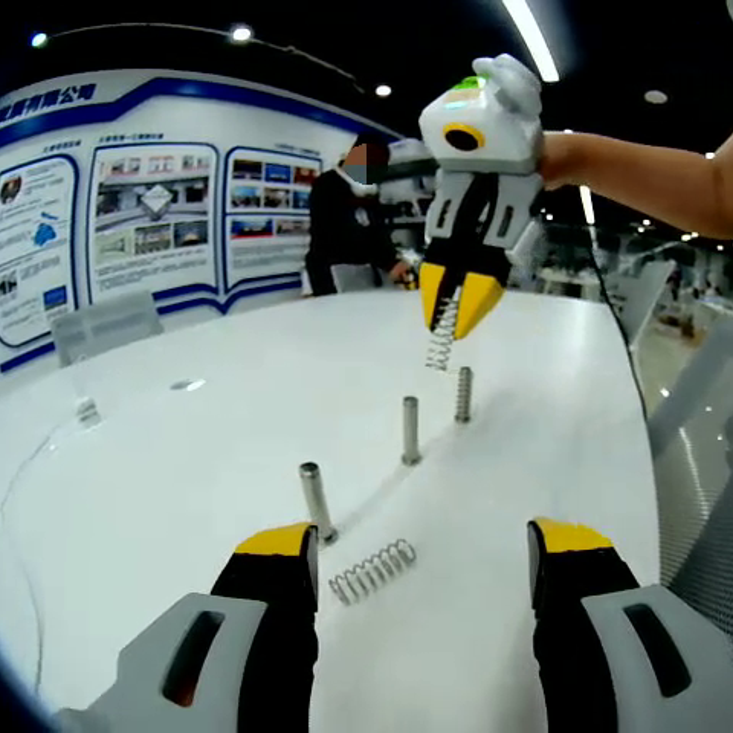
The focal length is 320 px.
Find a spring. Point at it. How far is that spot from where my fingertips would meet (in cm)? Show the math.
Where the fingertips would meet: at (425, 526), depth: about 11.6 cm
Spring: at (442, 342), depth: about 22.4 cm
Forward = object depth - fingertip depth = 22.4 - 11.6 = 10.8 cm
Right of the fingertips: about 1.4 cm
Down from the fingertips: about -8.1 cm
Total distance = sqrt(forward^2 + right^2 + down^2) = sqrt(10.8^2 + 1.4^2 + (-8.1)^2) = 13.6 cm
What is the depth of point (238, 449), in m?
0.273
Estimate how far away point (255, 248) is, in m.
2.098
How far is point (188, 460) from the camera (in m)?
0.246
